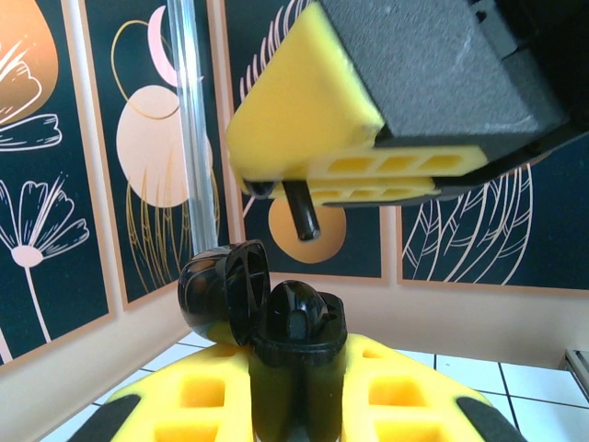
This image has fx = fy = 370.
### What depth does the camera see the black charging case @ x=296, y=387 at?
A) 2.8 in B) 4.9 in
A)

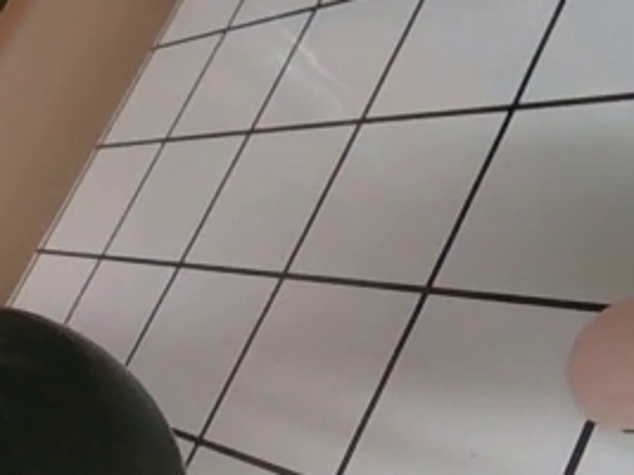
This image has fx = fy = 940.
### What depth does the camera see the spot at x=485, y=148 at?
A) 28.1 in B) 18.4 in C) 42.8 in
B)

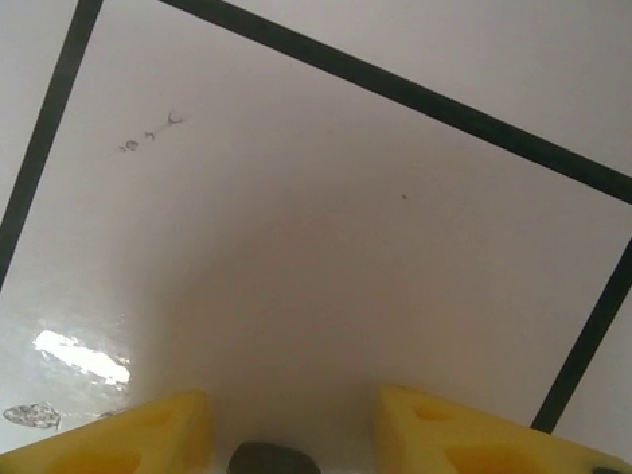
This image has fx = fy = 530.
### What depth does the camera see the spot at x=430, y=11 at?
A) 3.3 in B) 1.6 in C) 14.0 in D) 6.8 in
A)

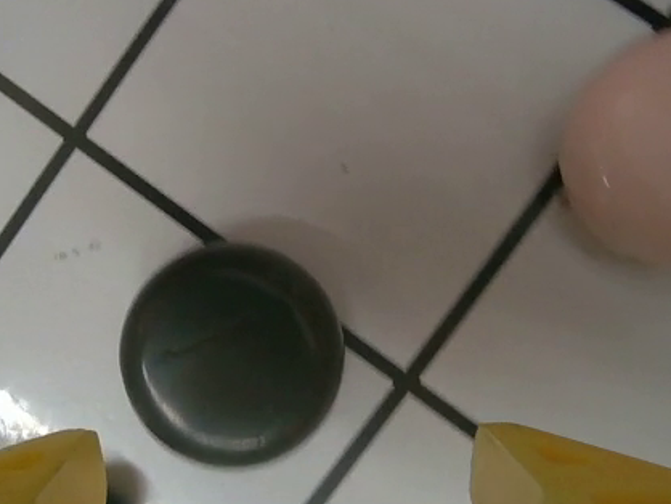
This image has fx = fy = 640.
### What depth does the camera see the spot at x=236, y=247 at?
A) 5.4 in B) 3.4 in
A)

